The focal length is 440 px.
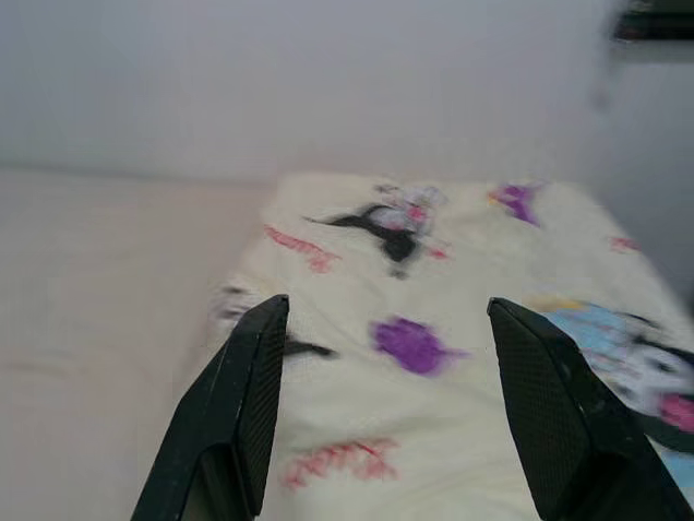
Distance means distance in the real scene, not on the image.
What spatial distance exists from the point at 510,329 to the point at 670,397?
49.9 centimetres

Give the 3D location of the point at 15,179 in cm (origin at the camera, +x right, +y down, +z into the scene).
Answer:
(-71.6, -17.5, 96.1)

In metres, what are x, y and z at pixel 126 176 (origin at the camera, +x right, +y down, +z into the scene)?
(-0.494, -0.187, 0.993)

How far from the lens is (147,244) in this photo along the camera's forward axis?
0.795 meters

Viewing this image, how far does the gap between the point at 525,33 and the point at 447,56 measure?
0.142 m

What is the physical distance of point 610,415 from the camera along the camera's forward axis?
0.230 ft

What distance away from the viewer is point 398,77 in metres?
0.850

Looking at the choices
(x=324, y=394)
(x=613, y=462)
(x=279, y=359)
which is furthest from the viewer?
(x=324, y=394)

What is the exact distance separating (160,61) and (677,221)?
3.656 ft

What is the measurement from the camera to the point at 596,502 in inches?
2.76

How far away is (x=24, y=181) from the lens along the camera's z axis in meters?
0.952

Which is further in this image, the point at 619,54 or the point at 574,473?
the point at 619,54

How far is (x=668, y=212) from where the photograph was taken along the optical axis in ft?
3.065

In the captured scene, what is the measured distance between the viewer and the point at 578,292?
622 millimetres

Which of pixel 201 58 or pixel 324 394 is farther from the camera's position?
pixel 201 58

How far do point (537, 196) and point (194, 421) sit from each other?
2.776 ft

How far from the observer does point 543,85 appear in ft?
2.753

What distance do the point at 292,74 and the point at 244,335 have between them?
0.867 meters

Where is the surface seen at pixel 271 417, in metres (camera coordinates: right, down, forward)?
(-0.015, 0.031, 0.089)

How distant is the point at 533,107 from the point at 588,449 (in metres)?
0.913

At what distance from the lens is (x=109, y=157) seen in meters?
0.993

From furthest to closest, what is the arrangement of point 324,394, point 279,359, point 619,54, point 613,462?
point 619,54 > point 324,394 > point 279,359 > point 613,462

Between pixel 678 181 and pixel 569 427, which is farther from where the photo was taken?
pixel 678 181
